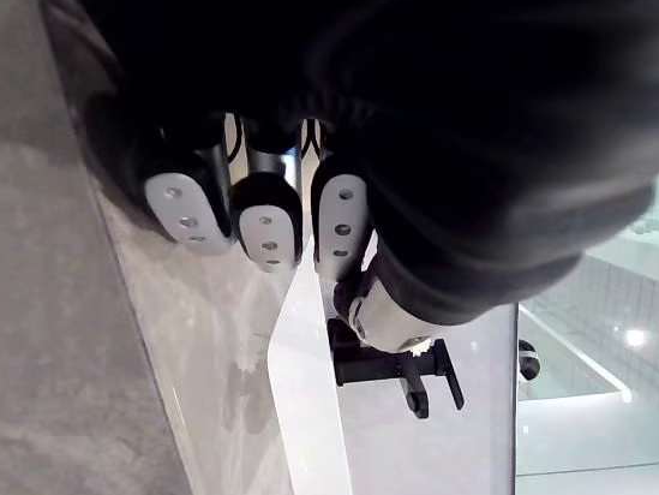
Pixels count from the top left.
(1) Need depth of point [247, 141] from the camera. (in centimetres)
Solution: Approximately 10.4 centimetres.
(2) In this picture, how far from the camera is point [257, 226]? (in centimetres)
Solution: Estimated at 10.1 centimetres.
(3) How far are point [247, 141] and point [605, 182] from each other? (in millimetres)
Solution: Looks like 84 millimetres.
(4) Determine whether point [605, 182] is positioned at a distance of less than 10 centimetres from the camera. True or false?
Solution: true
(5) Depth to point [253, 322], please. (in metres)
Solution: Roughly 0.163 metres.
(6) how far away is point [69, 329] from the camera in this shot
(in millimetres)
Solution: Its depth is about 80 millimetres.
